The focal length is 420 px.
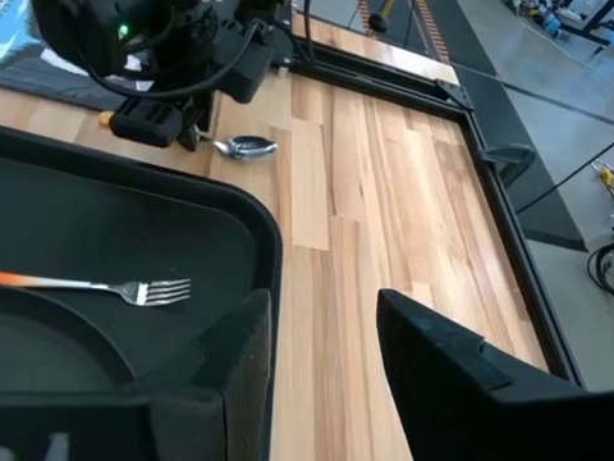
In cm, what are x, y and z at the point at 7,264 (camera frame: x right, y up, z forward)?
(-23.9, -2.7, 31.9)

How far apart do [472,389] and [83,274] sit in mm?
347

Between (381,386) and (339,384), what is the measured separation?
4.2cm

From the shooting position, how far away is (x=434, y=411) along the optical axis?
0.07m

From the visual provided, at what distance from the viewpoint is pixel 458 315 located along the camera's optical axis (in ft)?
1.52

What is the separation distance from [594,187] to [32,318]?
3.17m

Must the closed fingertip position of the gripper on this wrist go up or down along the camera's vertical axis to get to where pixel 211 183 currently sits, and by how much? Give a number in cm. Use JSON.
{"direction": "up", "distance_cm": 6.6}

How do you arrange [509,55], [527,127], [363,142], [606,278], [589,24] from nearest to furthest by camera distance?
[363,142]
[606,278]
[527,127]
[509,55]
[589,24]

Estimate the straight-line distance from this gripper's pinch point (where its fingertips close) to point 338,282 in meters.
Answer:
0.33

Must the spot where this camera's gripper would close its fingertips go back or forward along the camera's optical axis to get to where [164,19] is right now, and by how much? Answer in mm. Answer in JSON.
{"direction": "forward", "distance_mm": 194}

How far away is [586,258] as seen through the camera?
2.20m

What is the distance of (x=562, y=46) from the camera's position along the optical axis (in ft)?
14.06

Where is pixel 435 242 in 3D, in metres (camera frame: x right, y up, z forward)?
(0.159, -0.015, 0.523)

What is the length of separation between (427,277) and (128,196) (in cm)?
33.4

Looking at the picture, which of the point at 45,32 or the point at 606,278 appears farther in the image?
the point at 606,278

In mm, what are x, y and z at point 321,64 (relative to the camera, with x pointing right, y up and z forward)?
(23, 259, 653)

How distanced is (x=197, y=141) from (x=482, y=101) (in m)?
2.86

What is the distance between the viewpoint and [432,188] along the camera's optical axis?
23.10 inches

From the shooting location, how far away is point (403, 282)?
1.524 ft

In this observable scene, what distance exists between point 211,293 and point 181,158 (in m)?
0.17

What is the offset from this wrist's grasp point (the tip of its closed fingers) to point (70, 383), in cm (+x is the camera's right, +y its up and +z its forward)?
(-17.5, -9.0, 17.8)

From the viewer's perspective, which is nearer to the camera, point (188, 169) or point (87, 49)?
point (87, 49)

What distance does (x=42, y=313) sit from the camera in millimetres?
306

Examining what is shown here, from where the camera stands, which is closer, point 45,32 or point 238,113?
point 45,32

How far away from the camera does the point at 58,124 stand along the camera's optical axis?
1.380ft

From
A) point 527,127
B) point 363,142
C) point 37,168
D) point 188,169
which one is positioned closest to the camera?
point 37,168

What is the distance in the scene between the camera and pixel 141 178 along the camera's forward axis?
1.299ft
